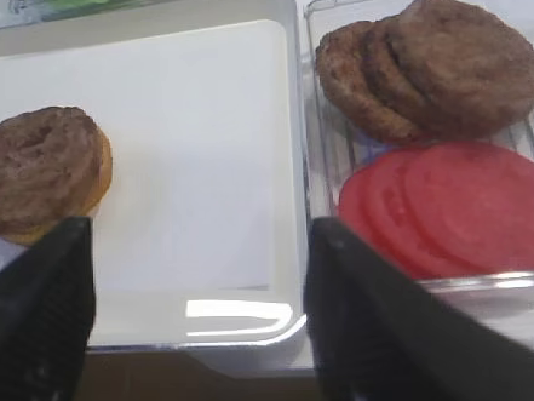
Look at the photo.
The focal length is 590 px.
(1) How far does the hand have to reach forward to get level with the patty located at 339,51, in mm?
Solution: 229 mm
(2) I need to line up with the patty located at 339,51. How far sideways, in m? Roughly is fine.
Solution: 0.08 m right
